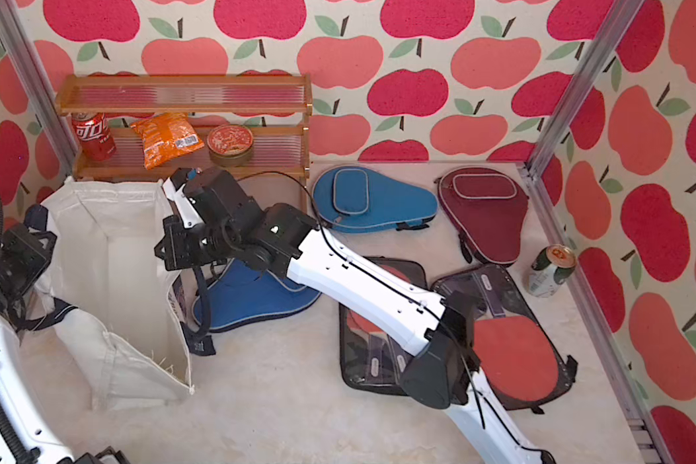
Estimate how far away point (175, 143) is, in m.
1.009
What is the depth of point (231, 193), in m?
0.604
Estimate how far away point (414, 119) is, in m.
1.182
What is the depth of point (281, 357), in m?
0.917
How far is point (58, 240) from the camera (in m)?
0.741
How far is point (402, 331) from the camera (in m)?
0.542
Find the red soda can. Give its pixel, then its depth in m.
(92, 131), 0.957 m
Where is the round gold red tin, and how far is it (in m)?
(229, 146), 1.003 m
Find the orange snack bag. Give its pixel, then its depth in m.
(166, 137), 1.006 m
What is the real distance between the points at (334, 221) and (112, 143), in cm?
50.8
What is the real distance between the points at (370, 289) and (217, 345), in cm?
46.6
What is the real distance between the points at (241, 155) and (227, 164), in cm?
4.2
